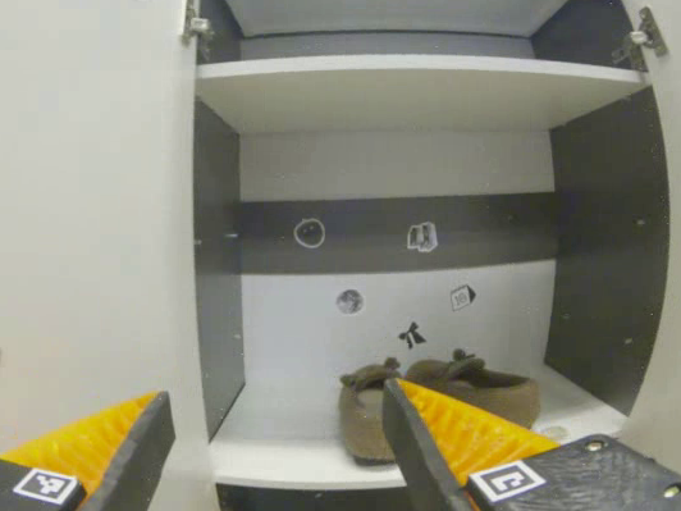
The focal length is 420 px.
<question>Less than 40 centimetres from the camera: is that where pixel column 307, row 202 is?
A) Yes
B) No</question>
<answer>B</answer>
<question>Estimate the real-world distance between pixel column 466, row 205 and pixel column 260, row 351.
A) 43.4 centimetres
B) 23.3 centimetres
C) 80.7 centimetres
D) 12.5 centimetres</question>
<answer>A</answer>
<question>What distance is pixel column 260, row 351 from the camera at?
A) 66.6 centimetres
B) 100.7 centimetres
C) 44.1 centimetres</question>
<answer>A</answer>
